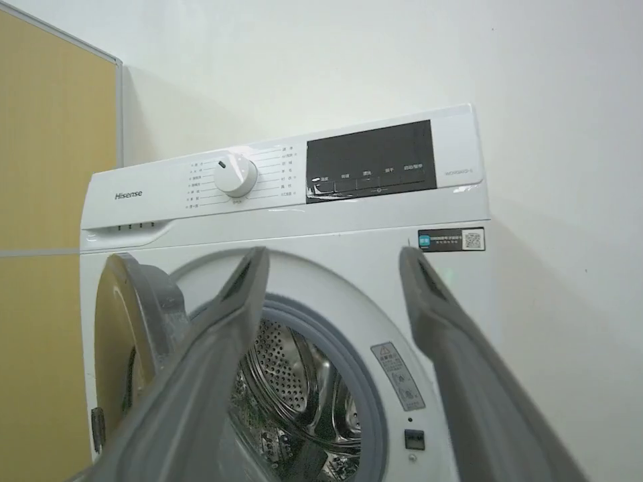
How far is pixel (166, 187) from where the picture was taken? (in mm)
474
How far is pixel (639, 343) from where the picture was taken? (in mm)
682
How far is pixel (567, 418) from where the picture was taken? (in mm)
730
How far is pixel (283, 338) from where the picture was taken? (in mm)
446
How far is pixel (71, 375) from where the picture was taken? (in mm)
978
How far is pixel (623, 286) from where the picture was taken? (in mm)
693
